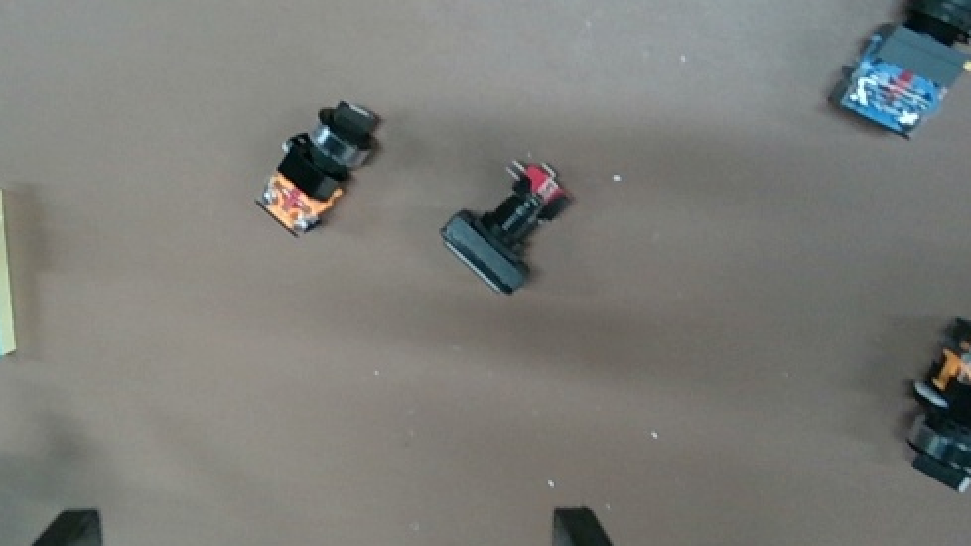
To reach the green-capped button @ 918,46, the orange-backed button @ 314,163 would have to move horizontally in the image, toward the right.
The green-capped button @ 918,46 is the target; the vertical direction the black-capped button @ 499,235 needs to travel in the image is up.
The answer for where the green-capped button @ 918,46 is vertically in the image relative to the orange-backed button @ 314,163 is up.
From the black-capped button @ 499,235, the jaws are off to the left as seen in the photo.
